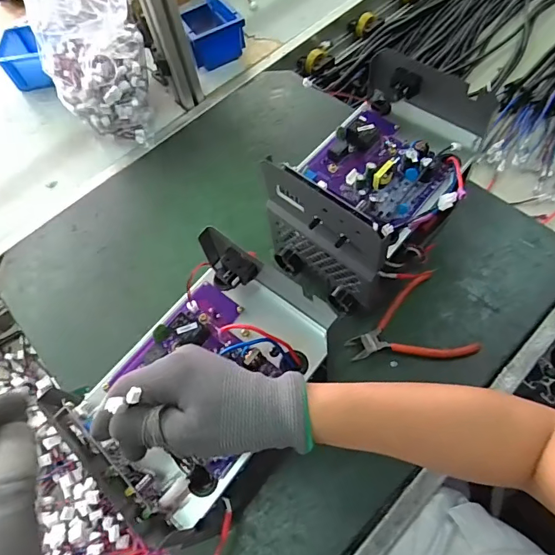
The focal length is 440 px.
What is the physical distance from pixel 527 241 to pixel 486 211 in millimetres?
64

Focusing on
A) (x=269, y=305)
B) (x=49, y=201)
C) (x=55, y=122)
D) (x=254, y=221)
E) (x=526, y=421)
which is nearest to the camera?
(x=526, y=421)

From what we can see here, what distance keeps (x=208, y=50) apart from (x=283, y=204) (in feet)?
1.506

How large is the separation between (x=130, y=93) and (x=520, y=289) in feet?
2.050

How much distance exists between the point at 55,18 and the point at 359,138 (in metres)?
0.510

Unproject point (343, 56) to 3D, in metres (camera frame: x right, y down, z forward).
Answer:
(0.128, -0.429, 0.845)

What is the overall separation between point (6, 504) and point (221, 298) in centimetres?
23.9

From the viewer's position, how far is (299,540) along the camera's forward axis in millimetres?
459

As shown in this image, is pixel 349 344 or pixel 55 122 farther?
pixel 55 122

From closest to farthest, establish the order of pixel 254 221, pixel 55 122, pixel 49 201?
pixel 254 221
pixel 49 201
pixel 55 122

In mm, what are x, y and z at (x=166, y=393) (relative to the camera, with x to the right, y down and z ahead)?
(-73, 76, 296)

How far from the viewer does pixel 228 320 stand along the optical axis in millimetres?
432

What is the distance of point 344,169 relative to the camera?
494 mm

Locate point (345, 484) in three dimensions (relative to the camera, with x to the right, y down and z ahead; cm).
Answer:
(7.4, 22.3, 48.9)

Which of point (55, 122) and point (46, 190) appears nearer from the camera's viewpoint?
point (46, 190)

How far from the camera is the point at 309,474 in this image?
1.648 feet

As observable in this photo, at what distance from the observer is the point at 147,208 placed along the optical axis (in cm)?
67.0

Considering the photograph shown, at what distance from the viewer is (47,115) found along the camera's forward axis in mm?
804

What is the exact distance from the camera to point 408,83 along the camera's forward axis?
0.478 m

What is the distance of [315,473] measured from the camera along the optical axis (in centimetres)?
50.2

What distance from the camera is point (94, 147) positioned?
2.462 feet

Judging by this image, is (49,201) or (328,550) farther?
(49,201)

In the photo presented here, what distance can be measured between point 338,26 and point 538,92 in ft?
1.288
